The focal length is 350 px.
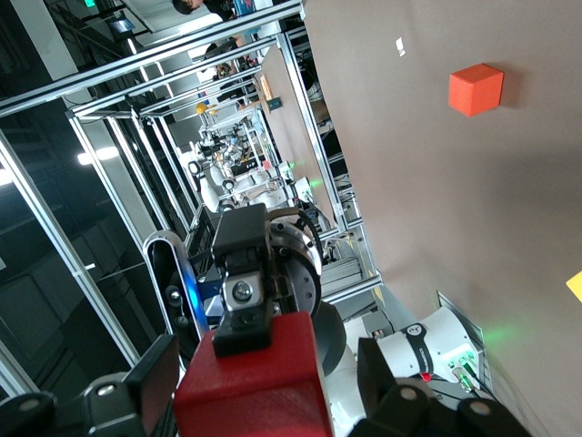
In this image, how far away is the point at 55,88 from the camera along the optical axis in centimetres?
126.3

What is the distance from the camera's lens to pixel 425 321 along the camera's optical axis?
0.94m

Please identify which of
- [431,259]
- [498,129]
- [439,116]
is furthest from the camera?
[431,259]

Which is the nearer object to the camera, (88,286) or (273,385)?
(273,385)

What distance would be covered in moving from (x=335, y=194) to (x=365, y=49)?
135.4cm

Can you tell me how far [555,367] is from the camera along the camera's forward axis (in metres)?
0.61

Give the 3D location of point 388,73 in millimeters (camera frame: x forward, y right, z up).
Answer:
(802, 218, 336)

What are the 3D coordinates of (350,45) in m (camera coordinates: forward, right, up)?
(0.957, 0.156, 0.475)

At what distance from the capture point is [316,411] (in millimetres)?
128

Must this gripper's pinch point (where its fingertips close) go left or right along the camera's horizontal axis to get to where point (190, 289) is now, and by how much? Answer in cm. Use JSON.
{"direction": "left", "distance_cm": 6.0}

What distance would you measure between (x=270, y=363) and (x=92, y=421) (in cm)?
6.1

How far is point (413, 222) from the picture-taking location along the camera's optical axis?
1.00 metres

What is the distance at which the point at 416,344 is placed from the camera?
0.88 m

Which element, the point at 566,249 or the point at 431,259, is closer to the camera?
the point at 566,249

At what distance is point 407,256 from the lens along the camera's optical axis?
3.791ft

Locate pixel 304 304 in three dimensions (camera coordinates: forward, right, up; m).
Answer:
(0.291, 0.009, -0.070)

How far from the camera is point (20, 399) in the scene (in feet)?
0.34

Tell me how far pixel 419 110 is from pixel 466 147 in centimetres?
15.2

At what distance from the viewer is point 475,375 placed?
891mm

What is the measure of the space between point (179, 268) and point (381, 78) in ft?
2.53

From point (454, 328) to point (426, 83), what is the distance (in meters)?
0.60

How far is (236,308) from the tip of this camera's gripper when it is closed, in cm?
2.4

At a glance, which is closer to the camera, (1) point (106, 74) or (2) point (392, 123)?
(2) point (392, 123)

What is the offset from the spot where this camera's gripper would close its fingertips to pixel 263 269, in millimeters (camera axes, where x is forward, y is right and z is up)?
(23, -5, 34)

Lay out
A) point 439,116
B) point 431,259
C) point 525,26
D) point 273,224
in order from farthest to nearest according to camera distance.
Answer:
1. point 431,259
2. point 439,116
3. point 525,26
4. point 273,224

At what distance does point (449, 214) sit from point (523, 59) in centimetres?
38.8

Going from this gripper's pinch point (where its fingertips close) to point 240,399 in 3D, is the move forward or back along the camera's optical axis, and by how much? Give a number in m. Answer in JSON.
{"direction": "back", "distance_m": 0.037}
